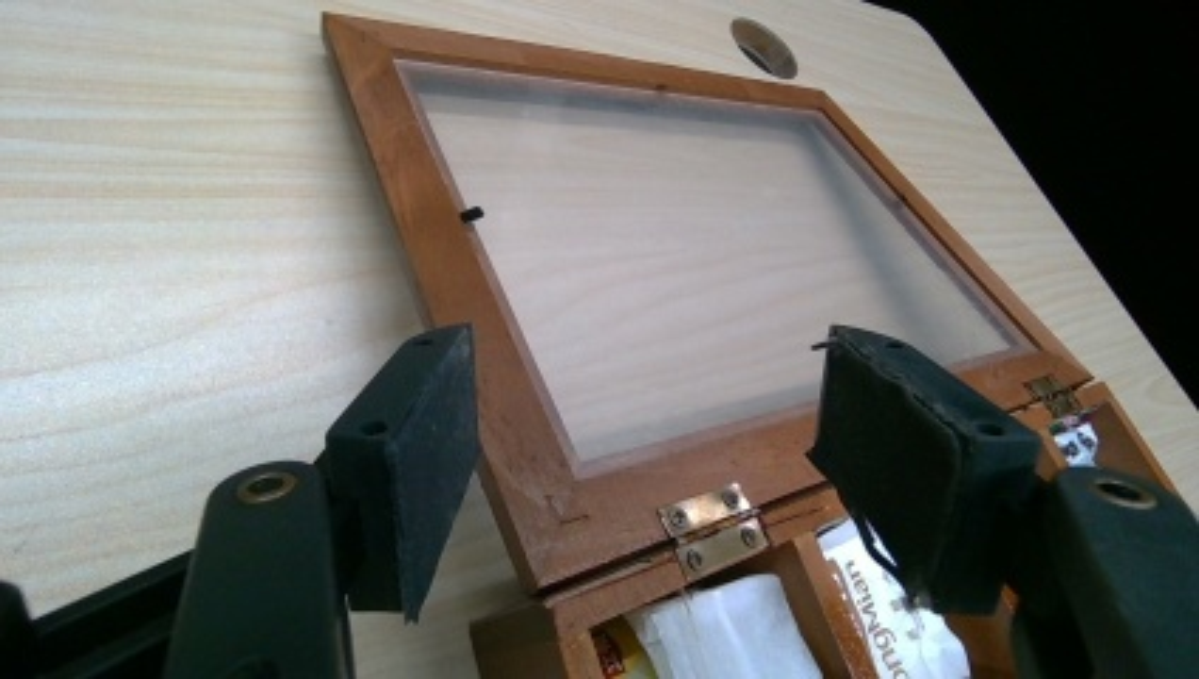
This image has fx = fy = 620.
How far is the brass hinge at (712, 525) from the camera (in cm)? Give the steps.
Physical size ~ 1.5 cm
Opposite edges: (701, 497), (729, 565)
Apparent size = sqrt((729 - 701)**2 + (565 - 497)**2) = 74 px
Depth = focal length * physical size / apparent size = 620 * 1.5 / 74 = 12.6 cm
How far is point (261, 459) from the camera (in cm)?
14.5
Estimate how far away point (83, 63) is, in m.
0.170
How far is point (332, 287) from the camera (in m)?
0.173
